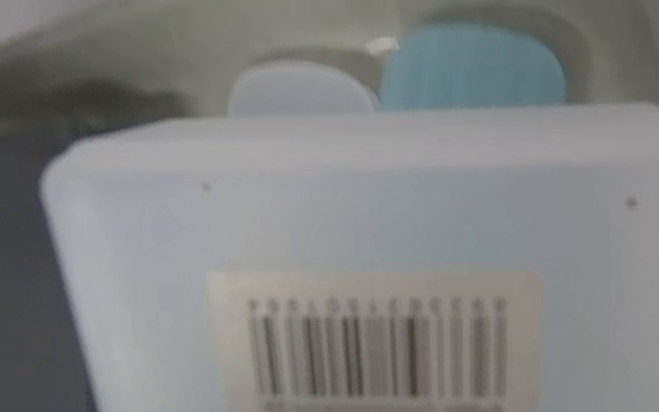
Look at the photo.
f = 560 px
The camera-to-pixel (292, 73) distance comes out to 275 mm.
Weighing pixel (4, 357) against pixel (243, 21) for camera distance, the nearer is pixel (243, 21).
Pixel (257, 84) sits 282 mm from the camera.
